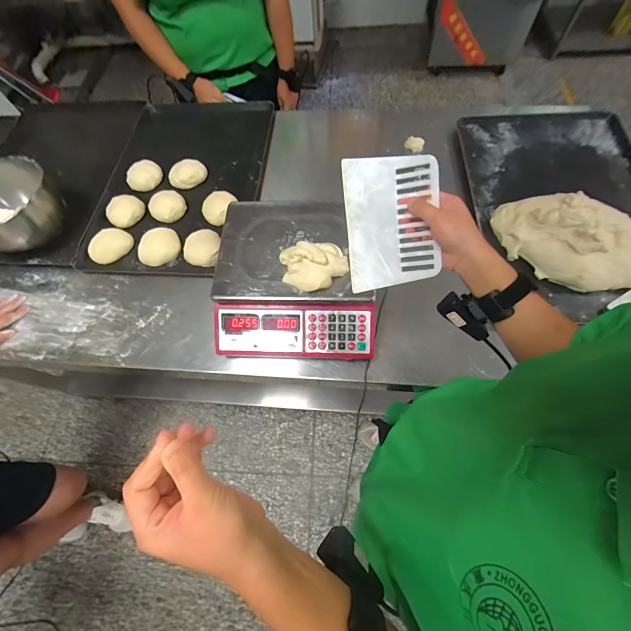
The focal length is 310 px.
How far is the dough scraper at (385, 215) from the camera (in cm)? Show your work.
Edge pixels: (389, 156), (389, 287)
Real size ≈ 17.0 cm
Size in the image = 287 - 156 = 131 px
Distance from the camera = focal length × real size / size in the image = 310 × 17.0 / 131 = 40.2 cm
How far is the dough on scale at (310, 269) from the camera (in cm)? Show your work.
Edge pixels: (279, 261), (348, 261)
Real size ≈ 11.9 cm
Size in the image = 348 - 279 = 69 px
Distance from the camera = focal length × real size / size in the image = 310 × 11.9 / 69 = 53.5 cm
